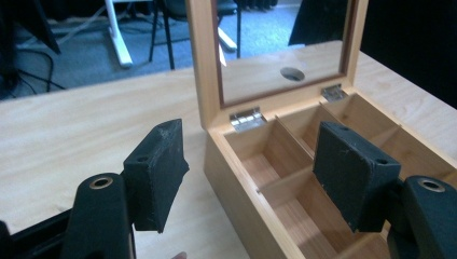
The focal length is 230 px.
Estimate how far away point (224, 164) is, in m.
0.22
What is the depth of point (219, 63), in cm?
21.6
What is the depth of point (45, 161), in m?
0.27
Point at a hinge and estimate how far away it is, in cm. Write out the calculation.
Position in the image: (246, 120)
Endpoints: (245, 111), (250, 129)
Apparent size = sqrt((250 - 245)**2 + (129 - 111)**2) = 19 px
Real size ~ 2.0 cm
Depth = focal length * real size / apparent size = 230 * 2.0 / 19 = 24.2 cm
